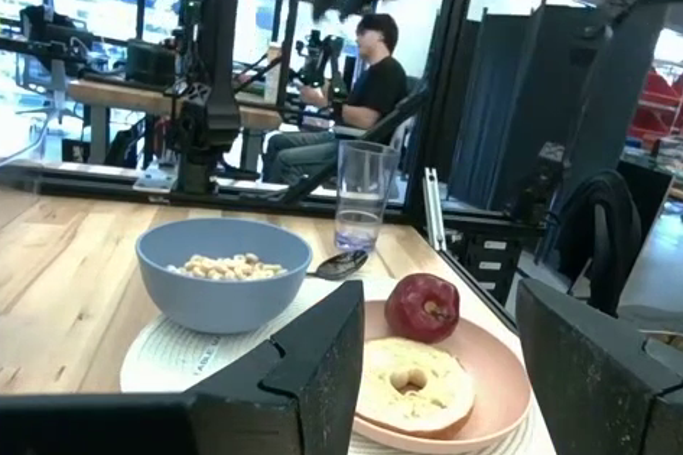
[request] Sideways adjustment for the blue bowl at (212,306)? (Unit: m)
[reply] left: 0.161
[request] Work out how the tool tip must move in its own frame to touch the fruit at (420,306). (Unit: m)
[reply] right: 0.008, down: 0.156 and forward: 0.265
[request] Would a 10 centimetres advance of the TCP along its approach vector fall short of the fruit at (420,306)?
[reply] Yes
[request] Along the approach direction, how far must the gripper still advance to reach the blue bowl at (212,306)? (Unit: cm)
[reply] 23.4
